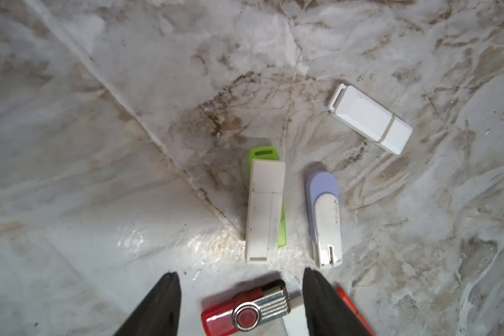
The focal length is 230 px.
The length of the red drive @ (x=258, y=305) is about 54 mm.
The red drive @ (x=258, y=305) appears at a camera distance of 138 mm.
